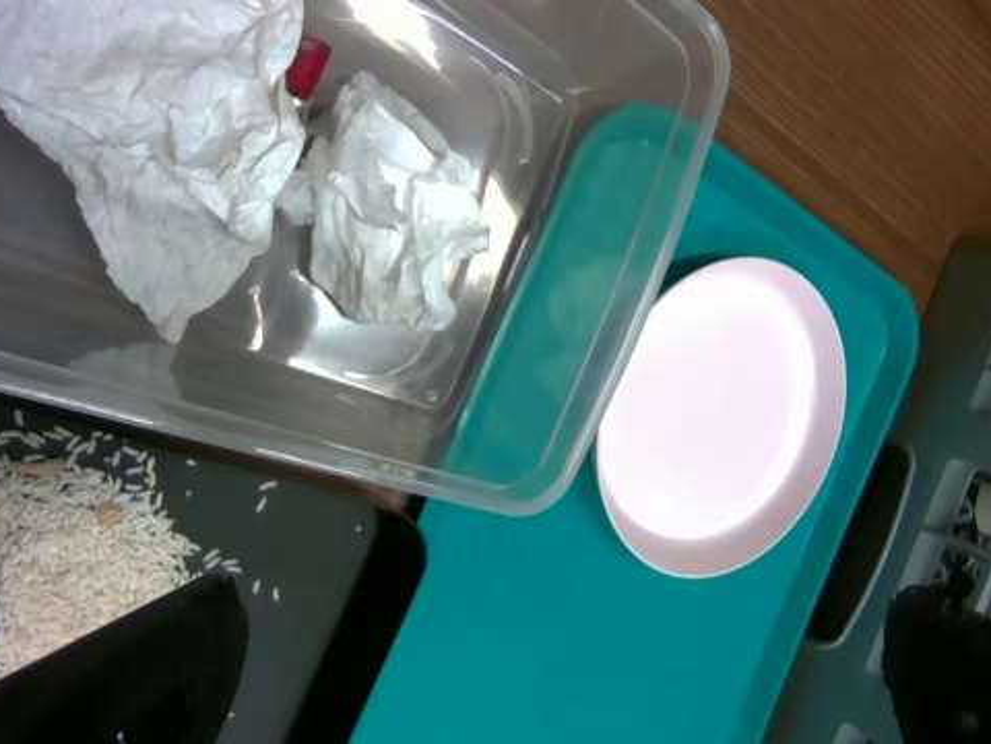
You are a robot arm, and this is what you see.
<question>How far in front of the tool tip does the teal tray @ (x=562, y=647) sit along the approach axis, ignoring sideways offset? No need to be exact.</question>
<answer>Roughly 20 centimeters</answer>
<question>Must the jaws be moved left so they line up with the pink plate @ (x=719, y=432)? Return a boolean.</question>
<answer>False</answer>
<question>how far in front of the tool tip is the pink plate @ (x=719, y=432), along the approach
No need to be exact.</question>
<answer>Roughly 28 centimeters</answer>
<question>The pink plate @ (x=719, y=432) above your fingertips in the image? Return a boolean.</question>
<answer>True</answer>
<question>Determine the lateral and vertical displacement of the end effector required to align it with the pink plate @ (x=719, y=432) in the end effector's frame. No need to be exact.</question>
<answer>Right 9 centimeters, down 14 centimeters</answer>
